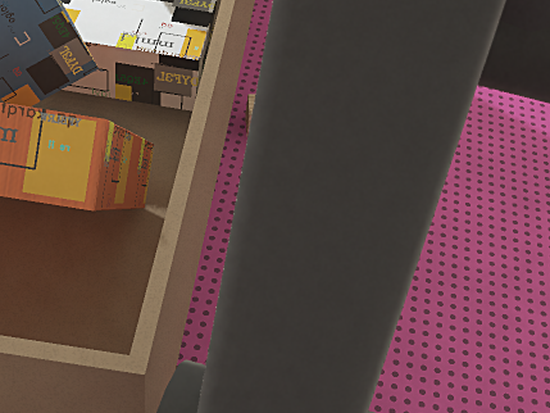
What's nearer the camera in this picture, pixel (382,195) or pixel (7,217)? Use a full sentence. -> Between pixel (382,195) and pixel (7,217), the lens is nearest to pixel (382,195).
What's the as-the-crow-flies distance from pixel (281,386) to pixel (382,195)? A rough figure will do. Use a full sentence. -> The Euclidean distance from pixel (281,386) to pixel (382,195) measures 81 millimetres.
How distant is pixel (399,49) from pixel (7,217)? A rough figure will do. Use a full sentence. -> The vector from pixel (7,217) to pixel (399,49) has a length of 517 millimetres.
Which is further off, pixel (414,195) or pixel (44,4)? Use a full sentence. -> For pixel (414,195) versus pixel (44,4), the deeper object is pixel (44,4).
Estimate the real-world distance between pixel (9,177) and pixel (44,4). A rough figure will do. Use a full sentence. -> The vector from pixel (9,177) to pixel (44,4) has a length of 126 millimetres.
Depth-wise, pixel (281,386) or pixel (9,177): which comes first? Use a full sentence. -> Comparing pixel (281,386) and pixel (9,177), the smaller distance from the camera belongs to pixel (281,386).
